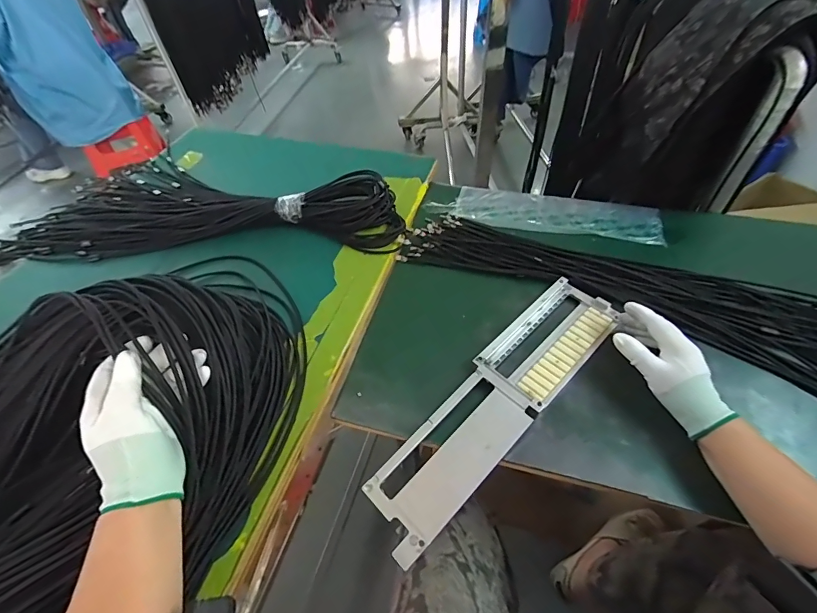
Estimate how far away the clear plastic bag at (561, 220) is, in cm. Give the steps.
Edges: (425, 205), (664, 232)
Physical size ≈ 41.9 cm
Size in the image = √((664 - 425)² + (232 - 205)²) = 241 px
Focal length ≈ 400 px
Distance from the camera = focal length · physical size / size in the image = 400 · 41.9 / 241 = 69.5 cm
